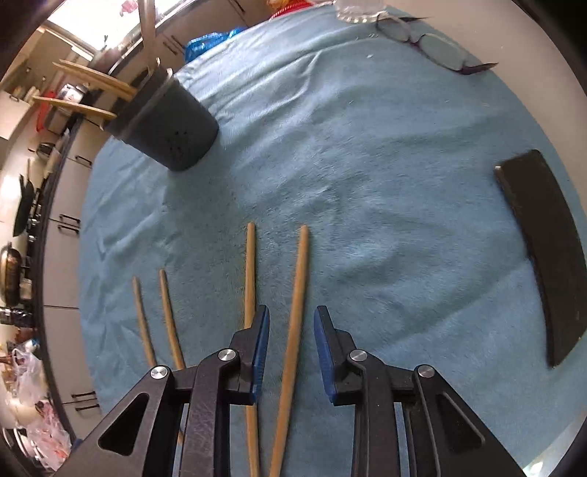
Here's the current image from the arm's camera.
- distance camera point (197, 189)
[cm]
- 19.2 cm from the camera.
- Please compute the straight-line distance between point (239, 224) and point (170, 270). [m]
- The distance is about 0.083 m.
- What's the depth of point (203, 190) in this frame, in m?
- 0.189 m or so.
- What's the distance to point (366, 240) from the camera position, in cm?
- It's about 13.4 cm away.
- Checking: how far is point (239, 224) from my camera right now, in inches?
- Point (239, 224) sits about 6.6 in away.
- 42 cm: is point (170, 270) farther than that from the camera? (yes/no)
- no
